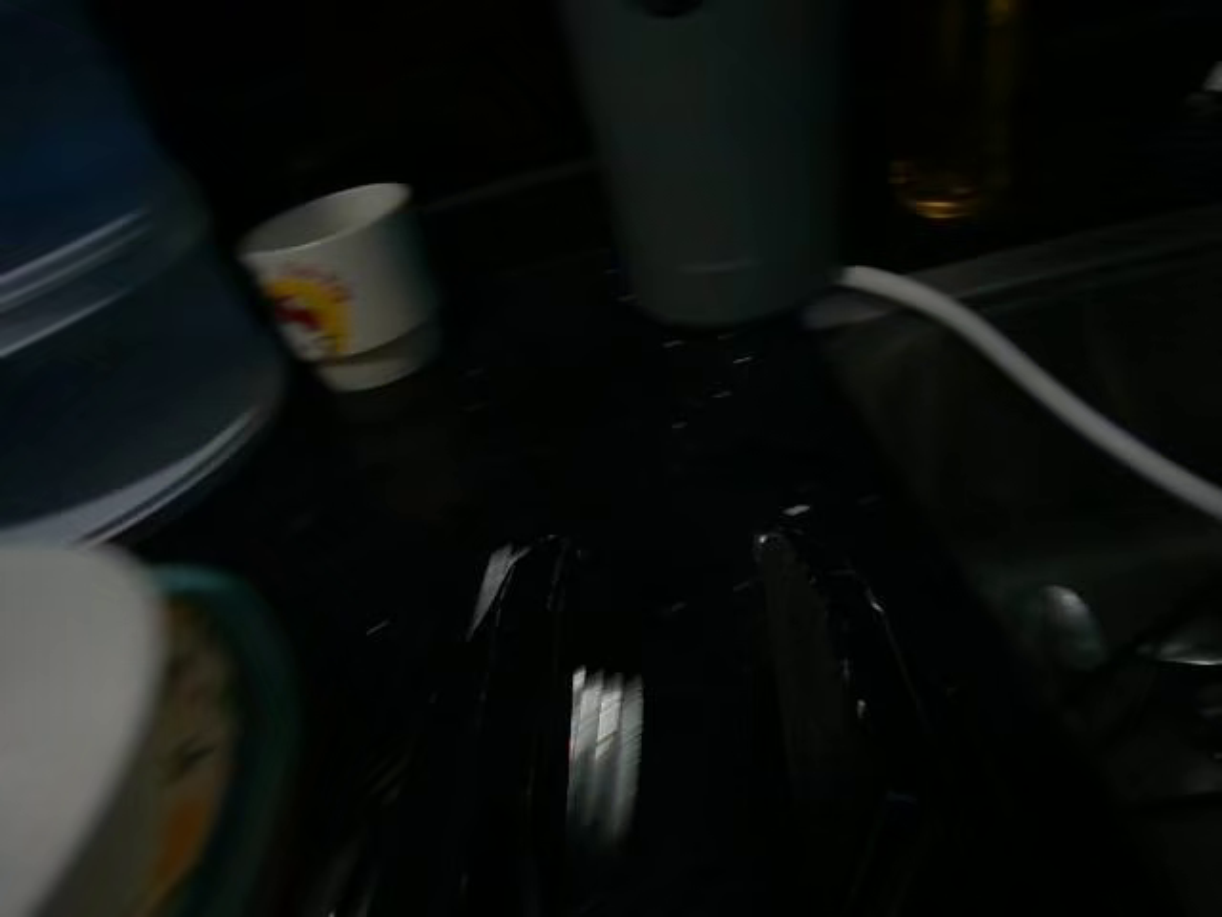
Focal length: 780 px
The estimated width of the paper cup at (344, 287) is 8 centimeters.
